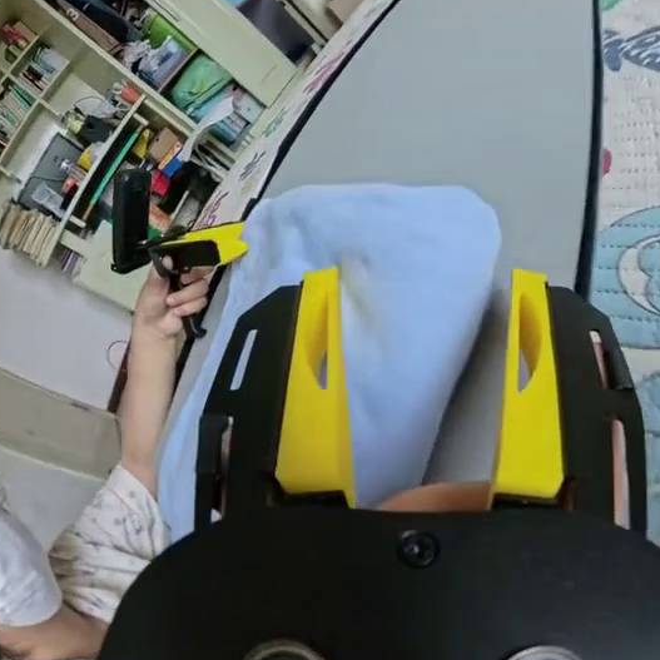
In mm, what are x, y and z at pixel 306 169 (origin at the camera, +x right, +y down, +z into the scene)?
(-46, -248, 525)

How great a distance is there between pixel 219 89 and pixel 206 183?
82.1 cm

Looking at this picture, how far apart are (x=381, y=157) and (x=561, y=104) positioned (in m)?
0.22

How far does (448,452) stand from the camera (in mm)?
203

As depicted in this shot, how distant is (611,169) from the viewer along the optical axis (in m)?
0.18

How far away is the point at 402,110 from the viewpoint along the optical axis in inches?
15.60

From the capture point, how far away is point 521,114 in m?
0.24

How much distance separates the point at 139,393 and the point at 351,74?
707 millimetres

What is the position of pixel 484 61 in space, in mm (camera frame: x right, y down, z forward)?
(167, -315, 309)

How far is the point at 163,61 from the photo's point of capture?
2.17 m

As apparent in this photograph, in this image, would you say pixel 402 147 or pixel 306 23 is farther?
pixel 306 23

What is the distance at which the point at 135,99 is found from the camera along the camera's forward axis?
2.18 metres

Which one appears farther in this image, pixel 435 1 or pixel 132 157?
pixel 132 157

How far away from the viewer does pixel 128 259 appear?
501 mm

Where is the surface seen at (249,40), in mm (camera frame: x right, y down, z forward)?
(-843, -2380, 2391)

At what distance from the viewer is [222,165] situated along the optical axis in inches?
99.94

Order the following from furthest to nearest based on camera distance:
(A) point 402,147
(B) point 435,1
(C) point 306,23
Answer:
(C) point 306,23 → (B) point 435,1 → (A) point 402,147

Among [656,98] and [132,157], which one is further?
[132,157]

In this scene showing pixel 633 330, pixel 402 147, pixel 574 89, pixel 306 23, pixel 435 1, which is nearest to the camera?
pixel 633 330

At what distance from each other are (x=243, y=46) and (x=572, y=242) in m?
3.31

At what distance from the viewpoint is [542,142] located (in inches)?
8.56

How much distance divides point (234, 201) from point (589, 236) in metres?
0.78

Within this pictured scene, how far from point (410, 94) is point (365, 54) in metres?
0.37
